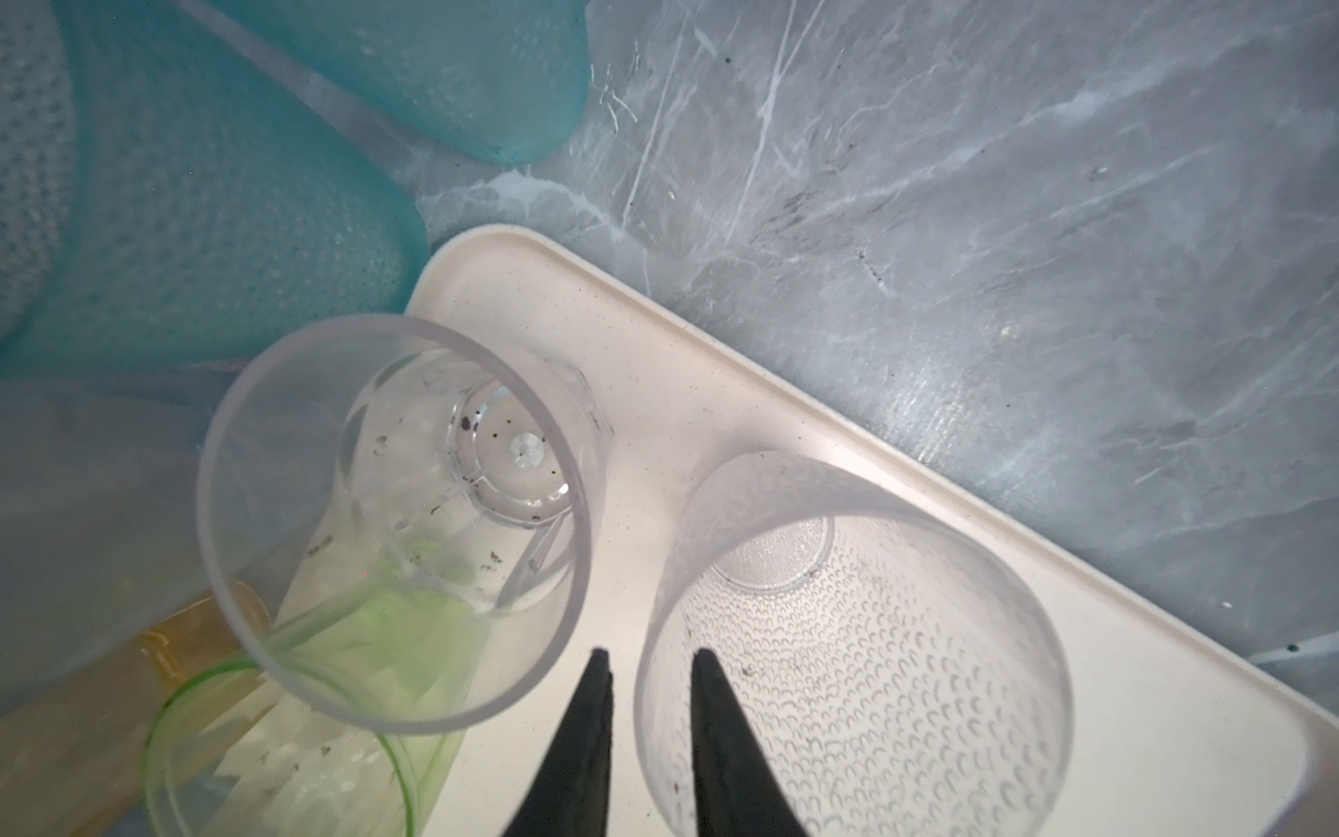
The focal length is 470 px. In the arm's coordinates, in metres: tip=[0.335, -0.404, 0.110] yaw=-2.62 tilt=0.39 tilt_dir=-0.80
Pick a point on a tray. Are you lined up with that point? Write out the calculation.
Tray: pixel (1206, 751)
Spot straight below the gripper: (649, 681)
Gap right in the image ≈ 0.205 m
Gap up in the image ≈ -0.079 m
Image right, in the arm's axes = (cos(yaw), sin(yaw)) = (cos(-2.62), sin(-2.62)) = (-0.867, -0.498)
Image up, in the arm's axes = (-sin(yaw), cos(yaw)) = (0.498, -0.867)
Move = gap right · image right + gap up · image up = 0.205 · (-0.867, -0.498) + (-0.079) · (0.498, -0.867) = (-0.217, -0.034) m
Goal = tip + move = (0.335, -0.404) + (-0.217, -0.034) = (0.118, -0.438) m
Length of the move = √((-0.217)² + (-0.034)²) = 0.220 m
Lined up (within 0.02 m)? 0.220 ≥ 0.02, so no
